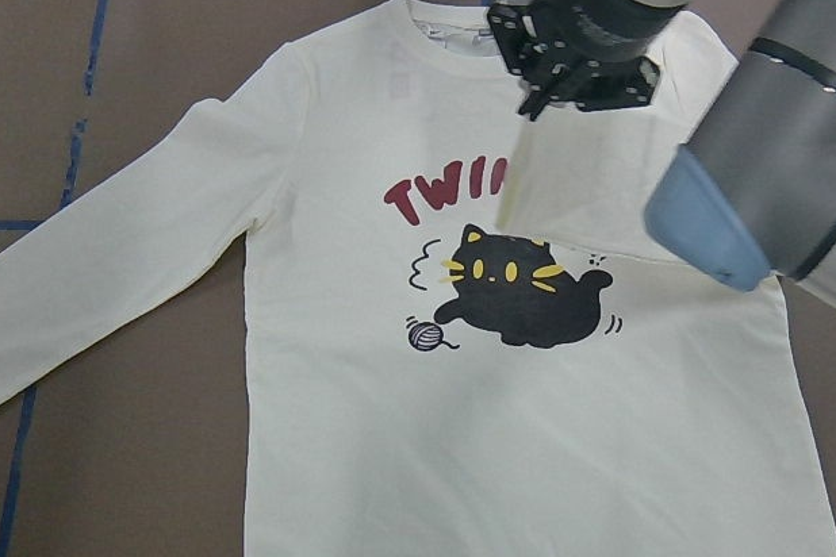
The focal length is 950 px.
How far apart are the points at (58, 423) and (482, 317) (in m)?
0.382
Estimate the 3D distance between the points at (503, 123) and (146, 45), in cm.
37.8
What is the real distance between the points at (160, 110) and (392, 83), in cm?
23.2
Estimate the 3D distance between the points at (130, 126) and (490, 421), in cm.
46.8
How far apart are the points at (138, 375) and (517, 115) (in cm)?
43.6
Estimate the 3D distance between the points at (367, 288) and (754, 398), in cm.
36.3
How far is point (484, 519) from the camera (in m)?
0.793
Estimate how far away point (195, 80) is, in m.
0.955
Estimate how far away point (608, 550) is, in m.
0.792
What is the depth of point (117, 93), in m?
0.943
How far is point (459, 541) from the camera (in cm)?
79.2
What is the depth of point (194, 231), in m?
0.892
